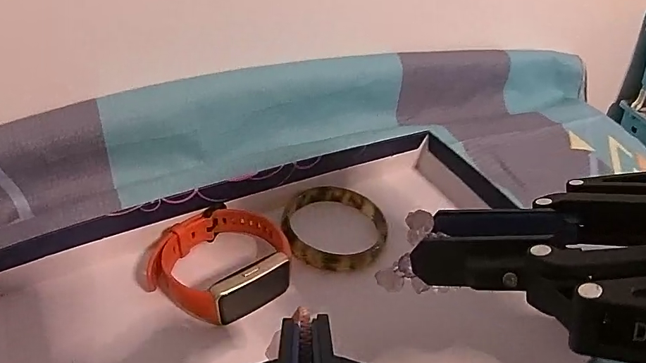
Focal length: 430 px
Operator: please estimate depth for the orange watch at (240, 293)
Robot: ~194mm
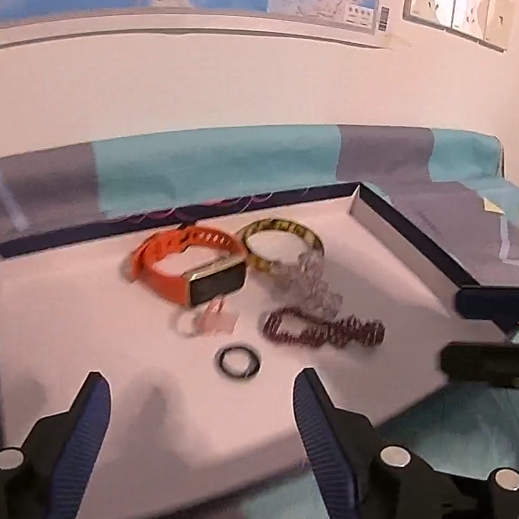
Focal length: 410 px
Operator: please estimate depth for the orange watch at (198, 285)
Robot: ~234mm
